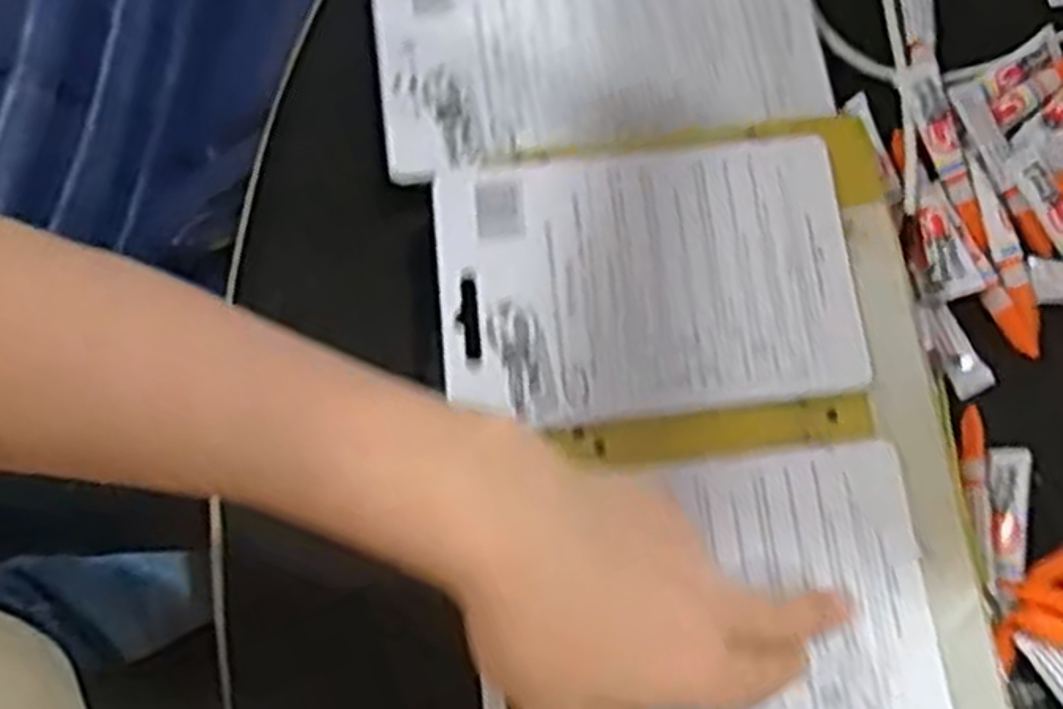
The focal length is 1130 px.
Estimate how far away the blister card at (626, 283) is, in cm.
45.2
